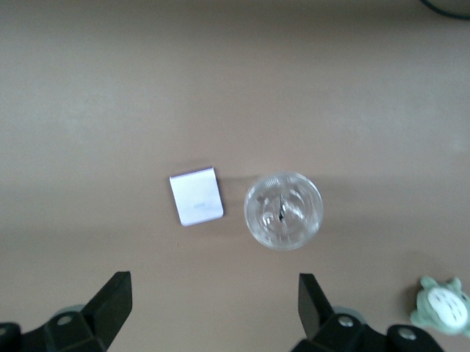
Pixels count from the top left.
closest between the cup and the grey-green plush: The cup
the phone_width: 7.9 cm
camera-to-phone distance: 48.3 cm
